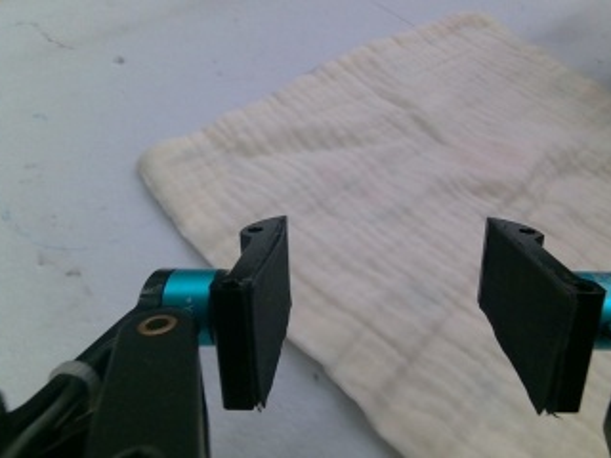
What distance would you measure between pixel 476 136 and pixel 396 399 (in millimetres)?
165

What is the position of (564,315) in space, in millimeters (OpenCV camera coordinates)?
(46, 15, 69)

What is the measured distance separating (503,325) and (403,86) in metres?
0.210

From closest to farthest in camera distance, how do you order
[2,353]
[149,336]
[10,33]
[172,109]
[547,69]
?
[149,336] → [2,353] → [172,109] → [10,33] → [547,69]

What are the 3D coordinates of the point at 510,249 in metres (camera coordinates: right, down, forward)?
(0.046, 0.004, 0.088)

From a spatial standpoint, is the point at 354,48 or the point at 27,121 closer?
the point at 27,121

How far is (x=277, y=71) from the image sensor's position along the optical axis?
263mm

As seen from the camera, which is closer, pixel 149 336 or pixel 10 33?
pixel 149 336

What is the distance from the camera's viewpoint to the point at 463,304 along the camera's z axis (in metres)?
0.178

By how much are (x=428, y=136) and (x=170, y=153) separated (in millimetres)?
143

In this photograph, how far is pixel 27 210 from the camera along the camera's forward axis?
7.59 inches

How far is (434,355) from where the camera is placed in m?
0.164

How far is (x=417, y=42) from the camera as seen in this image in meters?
0.297

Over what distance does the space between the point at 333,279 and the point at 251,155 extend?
8.2cm

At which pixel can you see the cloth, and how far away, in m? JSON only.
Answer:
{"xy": [474, 172], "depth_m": 0.225}

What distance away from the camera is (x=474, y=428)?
14.9cm

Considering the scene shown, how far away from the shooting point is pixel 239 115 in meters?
0.238

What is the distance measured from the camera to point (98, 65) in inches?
9.99
